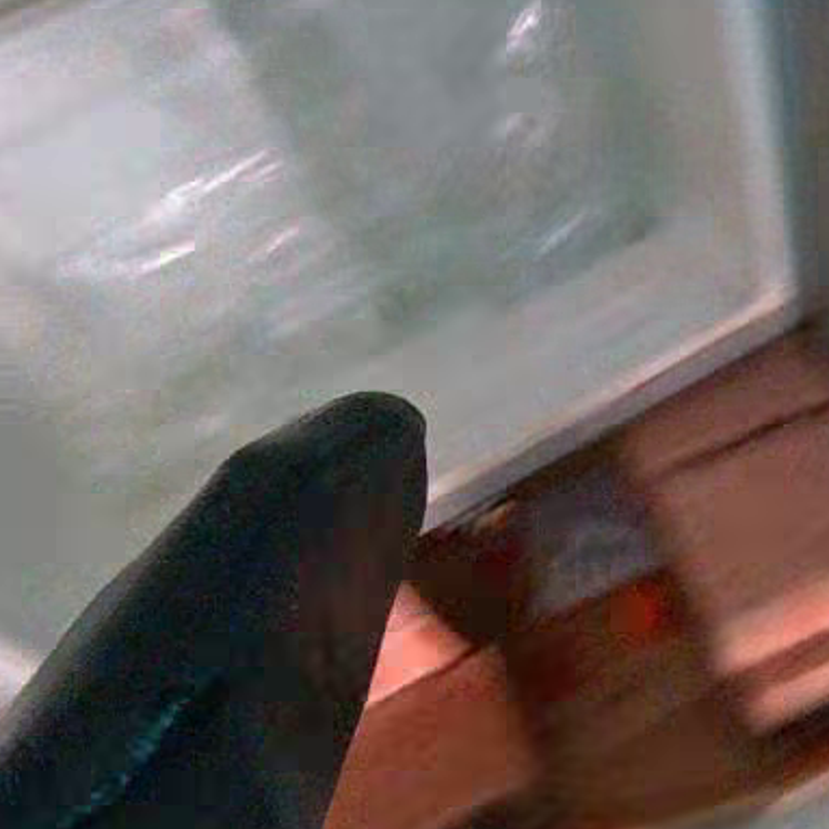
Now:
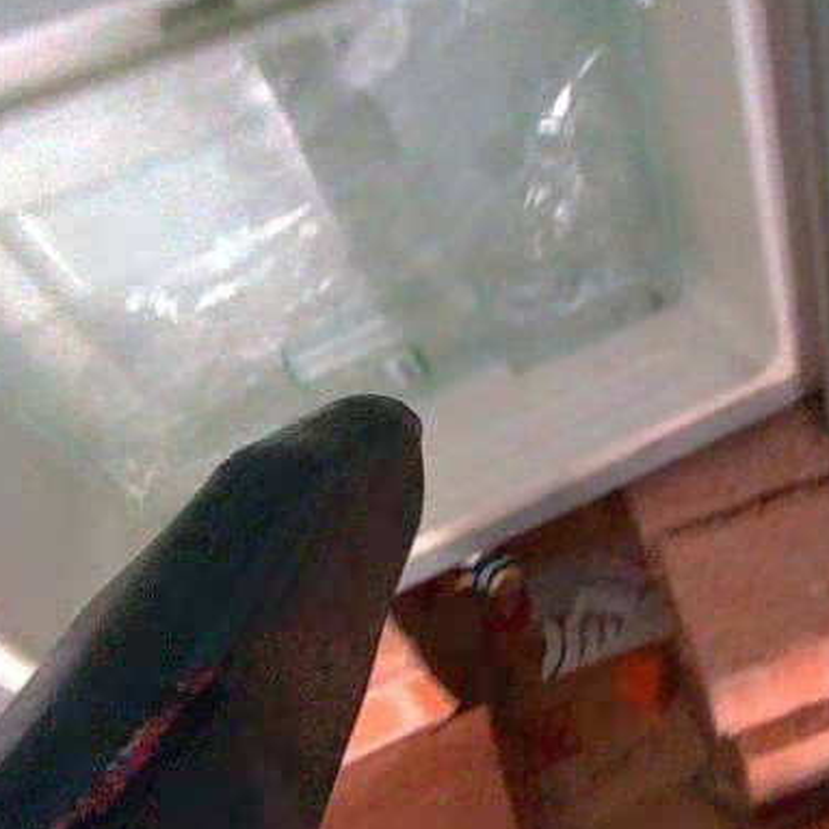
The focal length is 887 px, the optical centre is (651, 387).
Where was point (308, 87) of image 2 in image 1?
[251, 14]
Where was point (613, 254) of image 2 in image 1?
[593, 180]
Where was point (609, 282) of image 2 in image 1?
[590, 210]
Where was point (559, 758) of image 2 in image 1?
[567, 691]
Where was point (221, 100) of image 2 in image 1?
[151, 36]
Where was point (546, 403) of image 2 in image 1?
[532, 343]
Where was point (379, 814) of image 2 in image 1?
[393, 760]
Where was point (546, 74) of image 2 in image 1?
out of view
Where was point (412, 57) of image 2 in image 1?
out of view
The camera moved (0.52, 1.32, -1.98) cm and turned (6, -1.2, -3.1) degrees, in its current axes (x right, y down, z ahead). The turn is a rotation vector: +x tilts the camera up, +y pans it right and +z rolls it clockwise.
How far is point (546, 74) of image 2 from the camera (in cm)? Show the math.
Match in image 1: out of view, so can't triangulate
Depth ~ 41.2 cm
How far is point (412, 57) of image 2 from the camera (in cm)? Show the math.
Match in image 1: out of view, so can't triangulate
Depth ~ 38.2 cm
